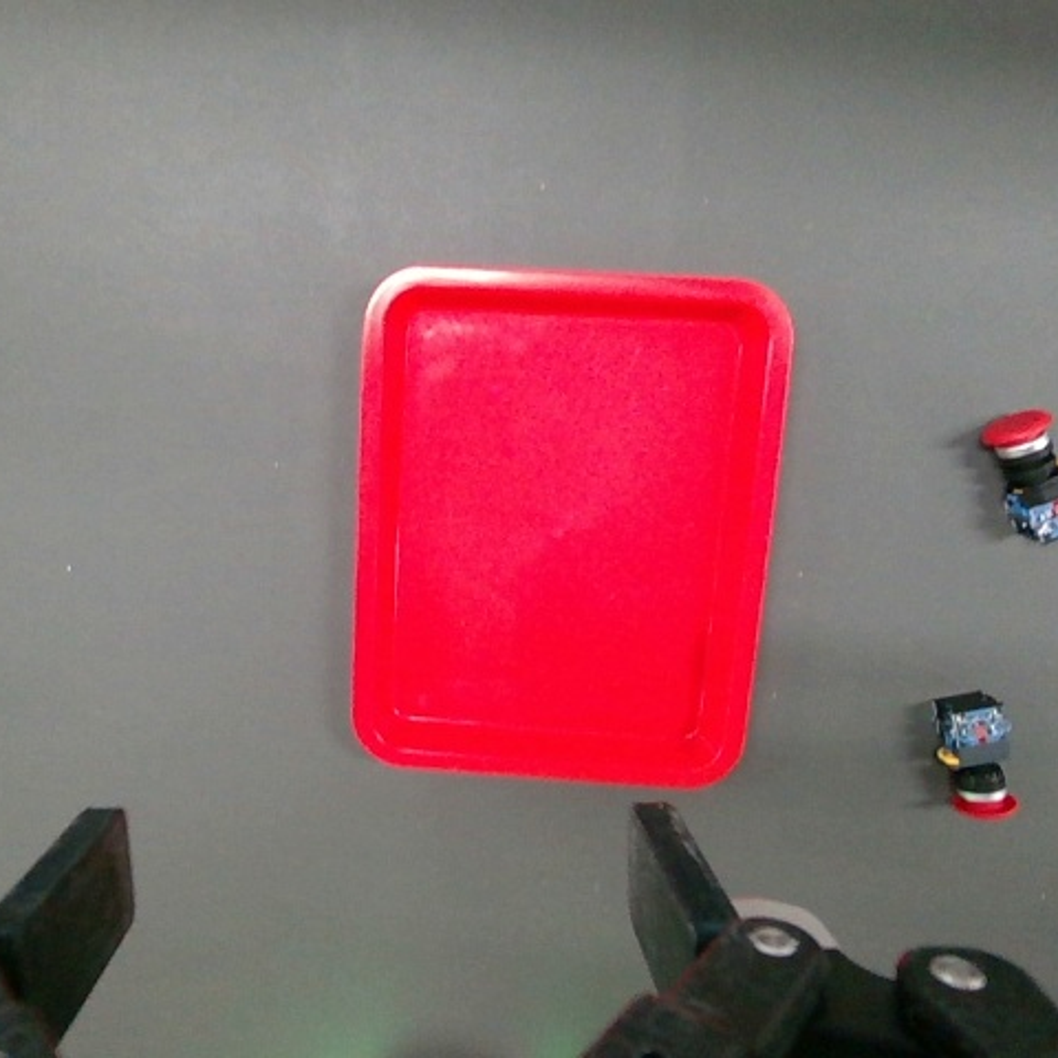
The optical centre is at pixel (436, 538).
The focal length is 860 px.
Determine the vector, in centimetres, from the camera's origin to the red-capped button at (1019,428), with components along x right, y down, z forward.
(36.0, -6.8, 52.3)
